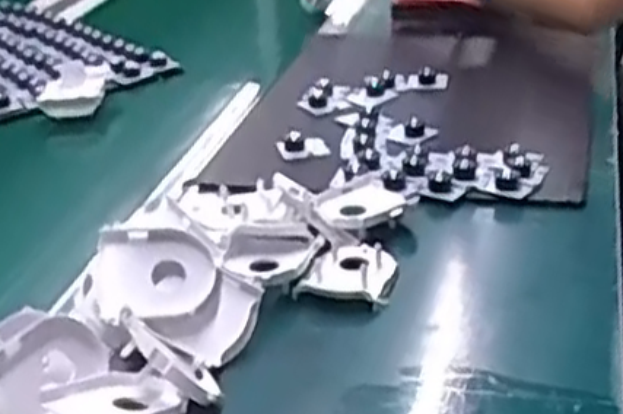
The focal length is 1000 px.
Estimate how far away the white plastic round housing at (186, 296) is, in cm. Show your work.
Edge pixels: (97, 252), (255, 325)
Real size ≈ 12.4 cm
Size in pixels = √((255 - 97)² + (325 - 252)²) = 174 px
Depth = focal length × real size / size in pixels = 1000 × 12.4 / 174 = 71.3 cm
